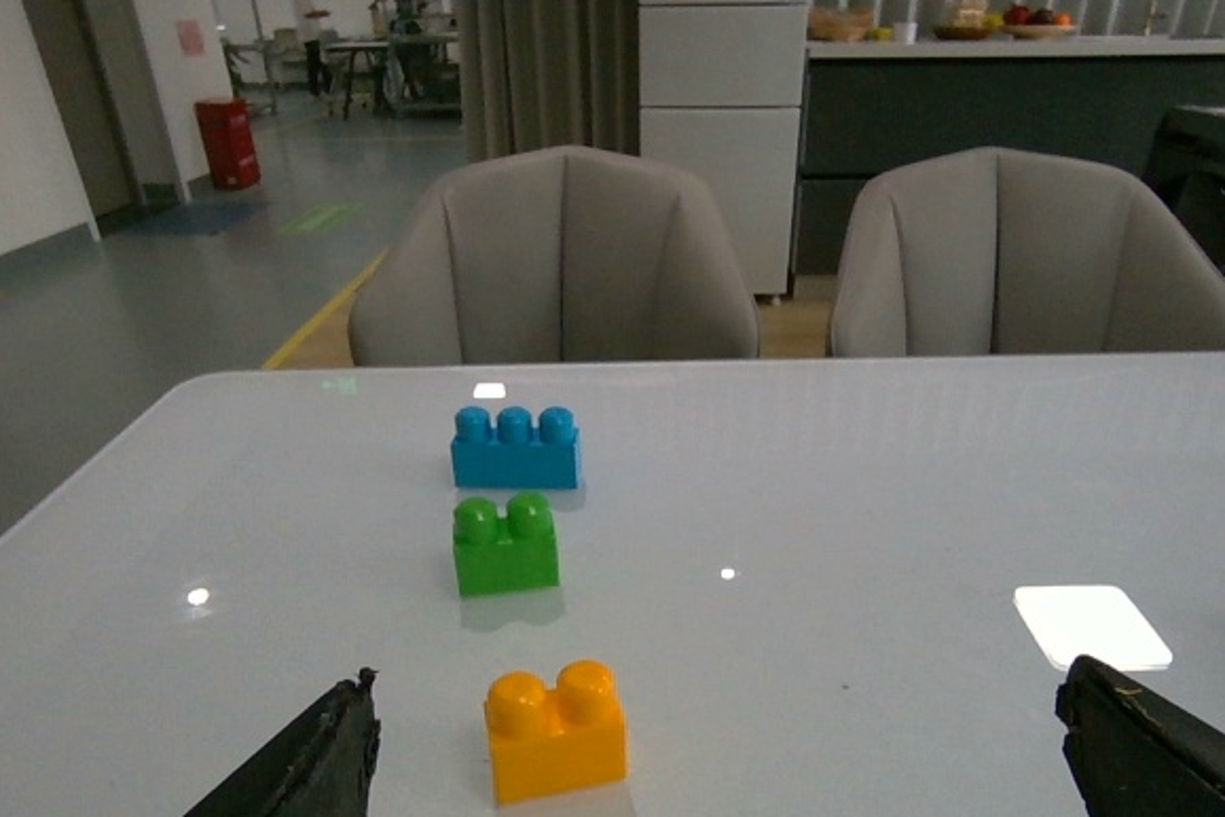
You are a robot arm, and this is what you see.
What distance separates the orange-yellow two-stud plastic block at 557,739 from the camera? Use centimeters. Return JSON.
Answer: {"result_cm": 38.3}
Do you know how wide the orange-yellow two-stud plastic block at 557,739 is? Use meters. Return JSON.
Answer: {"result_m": 0.061}
